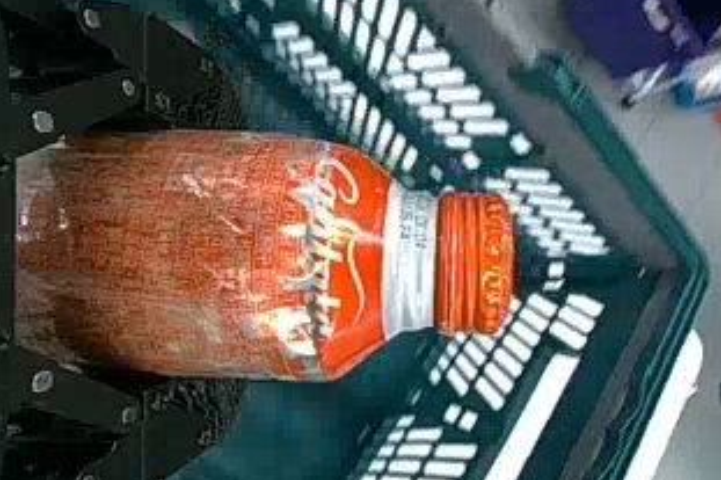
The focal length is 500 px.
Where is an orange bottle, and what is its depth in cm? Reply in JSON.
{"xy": [232, 256], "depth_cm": 11.8}
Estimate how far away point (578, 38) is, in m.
1.75
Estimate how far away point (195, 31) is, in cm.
38.5
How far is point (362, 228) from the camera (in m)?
0.13
